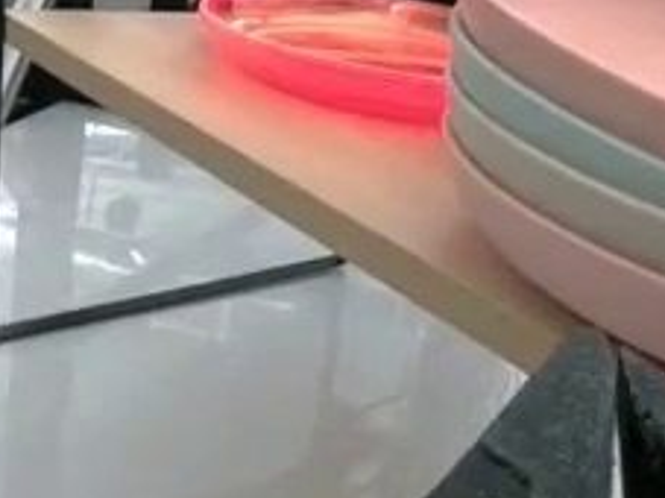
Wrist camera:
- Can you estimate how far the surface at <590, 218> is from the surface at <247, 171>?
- About 0.124 meters
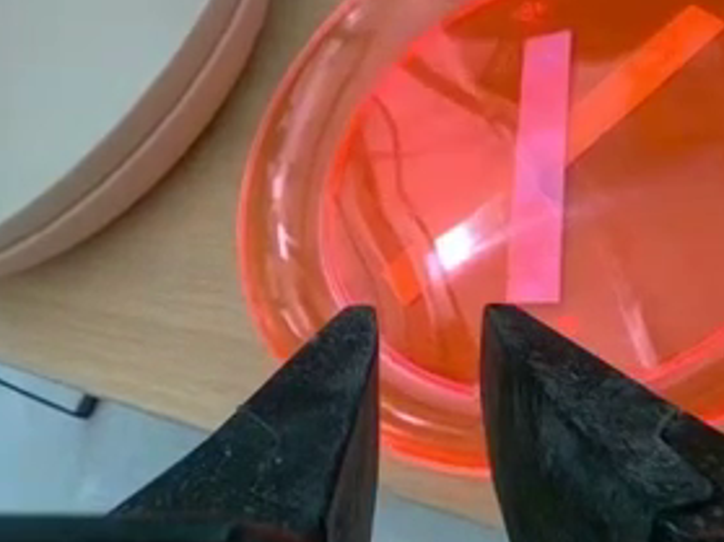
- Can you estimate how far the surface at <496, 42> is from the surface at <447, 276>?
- About 0.067 meters
